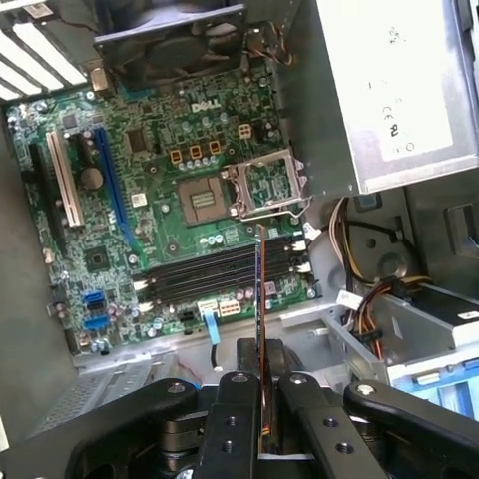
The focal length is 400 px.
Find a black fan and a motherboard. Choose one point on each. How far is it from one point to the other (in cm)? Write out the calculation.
Black fan: pixel (155, 42), depth ~ 24.4 cm
Motherboard: pixel (153, 185), depth ~ 36.7 cm
Offset in the image plane ~ 7.5 cm
Depth offset = 36.7 - 24.4 = 12.3 cm
Total distance = sqrt(offset in the image plane**2 + depth offset**2) = sqrt(7.5**2 + 12.3**2) = 14.4 cm
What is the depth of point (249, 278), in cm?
37.1
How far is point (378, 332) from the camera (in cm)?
35.9
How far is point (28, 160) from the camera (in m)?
0.362
